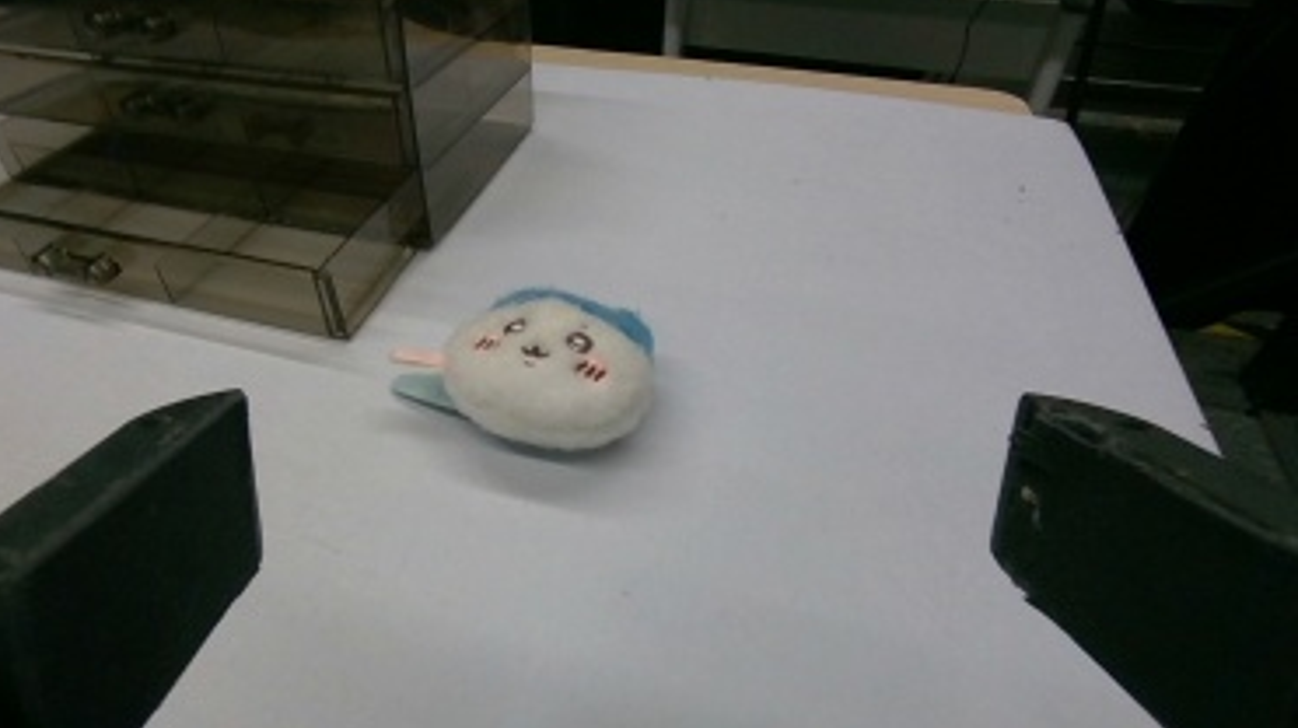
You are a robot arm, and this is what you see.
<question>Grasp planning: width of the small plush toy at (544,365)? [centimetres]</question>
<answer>6.3 cm wide.</answer>
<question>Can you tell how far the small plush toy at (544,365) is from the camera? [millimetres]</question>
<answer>Close to 215 mm.</answer>
